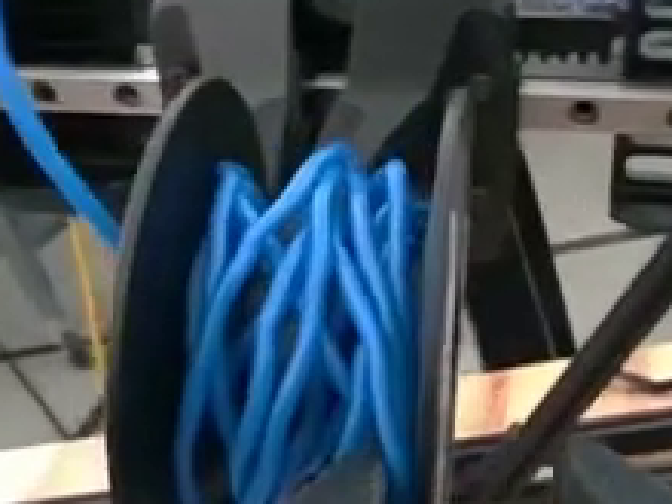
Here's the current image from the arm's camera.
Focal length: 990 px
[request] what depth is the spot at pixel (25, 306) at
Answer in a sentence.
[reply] The camera is 3271 millimeters from the spot at pixel (25, 306).
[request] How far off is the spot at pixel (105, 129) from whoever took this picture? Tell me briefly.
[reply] Roughly 241 millimeters.
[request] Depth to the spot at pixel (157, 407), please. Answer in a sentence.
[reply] The spot at pixel (157, 407) sits about 118 millimeters away.
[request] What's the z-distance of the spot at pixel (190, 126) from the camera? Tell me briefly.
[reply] Roughly 134 millimeters.
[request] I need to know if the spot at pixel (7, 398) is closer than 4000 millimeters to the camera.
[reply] yep
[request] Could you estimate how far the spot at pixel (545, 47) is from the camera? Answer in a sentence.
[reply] It's about 209 millimeters away.
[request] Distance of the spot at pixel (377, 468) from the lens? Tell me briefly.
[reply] Somewhere near 93 millimeters.
